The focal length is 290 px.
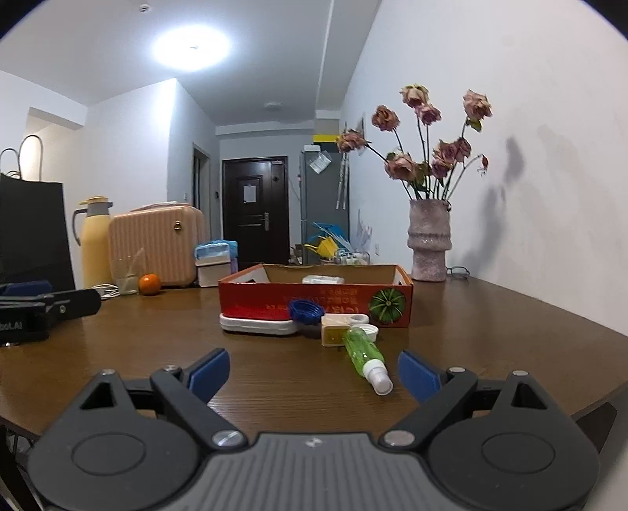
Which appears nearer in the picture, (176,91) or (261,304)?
(261,304)

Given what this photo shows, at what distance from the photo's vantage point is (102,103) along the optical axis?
235.3cm

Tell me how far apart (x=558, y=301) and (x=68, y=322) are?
1092 millimetres

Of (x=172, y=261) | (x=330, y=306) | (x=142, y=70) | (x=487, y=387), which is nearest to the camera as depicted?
(x=487, y=387)

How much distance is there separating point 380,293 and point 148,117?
3395mm

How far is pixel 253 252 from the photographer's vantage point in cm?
505.9

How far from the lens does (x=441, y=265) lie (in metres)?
0.80

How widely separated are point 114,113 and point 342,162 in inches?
113.62

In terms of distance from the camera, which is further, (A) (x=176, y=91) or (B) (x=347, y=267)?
(A) (x=176, y=91)

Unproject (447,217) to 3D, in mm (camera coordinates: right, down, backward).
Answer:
(379, -191, -766)

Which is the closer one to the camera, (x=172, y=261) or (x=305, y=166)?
(x=172, y=261)

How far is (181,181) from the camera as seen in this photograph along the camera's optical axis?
307.1cm

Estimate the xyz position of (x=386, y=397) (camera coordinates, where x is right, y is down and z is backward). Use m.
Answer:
(0.069, 0.110, -0.263)

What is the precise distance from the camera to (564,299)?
1.567 ft

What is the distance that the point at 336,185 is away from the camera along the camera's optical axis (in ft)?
10.67

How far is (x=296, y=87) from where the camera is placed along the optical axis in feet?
10.20

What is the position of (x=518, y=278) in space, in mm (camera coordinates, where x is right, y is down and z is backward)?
(546, -13, -651)

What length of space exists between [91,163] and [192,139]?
140.6cm

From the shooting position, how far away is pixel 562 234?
0.47m

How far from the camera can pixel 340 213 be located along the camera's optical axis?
10.877 ft

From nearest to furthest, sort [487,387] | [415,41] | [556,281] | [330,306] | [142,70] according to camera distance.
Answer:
[487,387]
[330,306]
[556,281]
[415,41]
[142,70]

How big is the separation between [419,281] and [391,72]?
57.78 inches

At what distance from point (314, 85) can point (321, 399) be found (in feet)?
12.47
